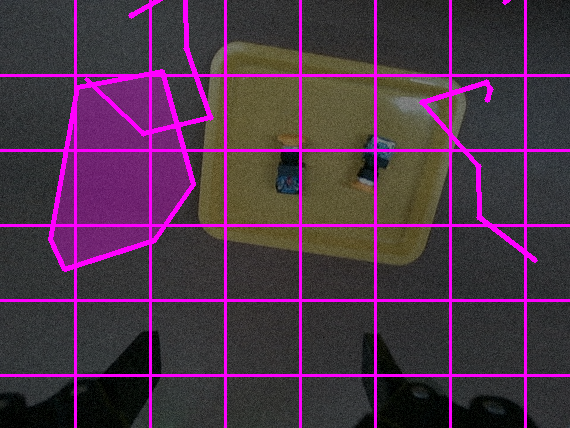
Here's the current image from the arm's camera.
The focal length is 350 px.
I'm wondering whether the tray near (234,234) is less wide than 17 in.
Yes.
